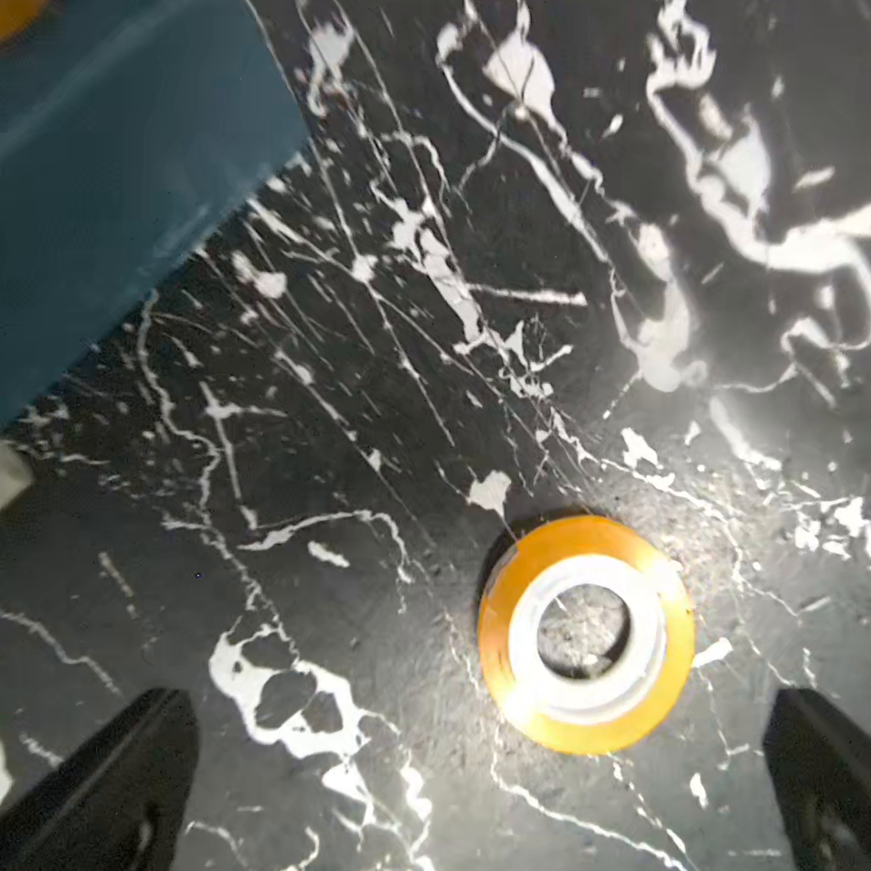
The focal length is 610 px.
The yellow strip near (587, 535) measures 54 millimetres across.
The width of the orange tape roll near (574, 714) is 54 millimetres.
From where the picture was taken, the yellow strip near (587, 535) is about 152 millimetres away.
